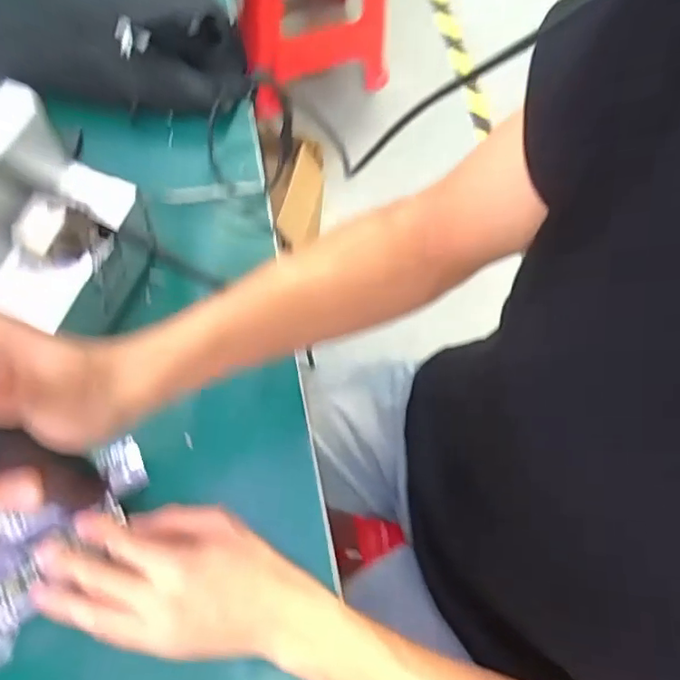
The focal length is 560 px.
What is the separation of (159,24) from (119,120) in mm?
99

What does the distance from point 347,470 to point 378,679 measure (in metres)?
0.258

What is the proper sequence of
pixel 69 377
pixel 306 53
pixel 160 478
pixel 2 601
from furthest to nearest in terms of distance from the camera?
pixel 306 53 > pixel 160 478 > pixel 2 601 > pixel 69 377

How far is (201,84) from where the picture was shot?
52.8 cm

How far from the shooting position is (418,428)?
554 millimetres

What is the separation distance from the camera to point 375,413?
0.602 m

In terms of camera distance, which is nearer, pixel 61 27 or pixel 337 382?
pixel 61 27

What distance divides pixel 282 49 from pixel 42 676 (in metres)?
1.489

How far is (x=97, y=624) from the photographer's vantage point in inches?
12.62

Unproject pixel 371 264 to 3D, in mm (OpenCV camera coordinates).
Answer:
(19, -46, 354)

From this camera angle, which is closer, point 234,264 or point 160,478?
point 160,478

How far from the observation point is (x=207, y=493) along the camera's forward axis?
0.433m

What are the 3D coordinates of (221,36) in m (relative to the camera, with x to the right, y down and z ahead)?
(-0.119, -0.300, 0.563)

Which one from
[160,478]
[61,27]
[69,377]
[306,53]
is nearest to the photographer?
[69,377]

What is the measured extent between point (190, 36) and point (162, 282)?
0.251 meters

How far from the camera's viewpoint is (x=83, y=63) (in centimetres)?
51.3

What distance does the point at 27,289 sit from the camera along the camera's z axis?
1.223 ft

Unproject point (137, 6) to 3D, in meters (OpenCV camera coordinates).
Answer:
(-0.193, -0.314, 0.532)

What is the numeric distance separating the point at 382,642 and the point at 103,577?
17.7 centimetres

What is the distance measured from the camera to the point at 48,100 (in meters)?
0.522

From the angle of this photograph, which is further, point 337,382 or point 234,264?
point 337,382

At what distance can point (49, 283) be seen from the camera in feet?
1.239

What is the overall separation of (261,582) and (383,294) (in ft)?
0.657
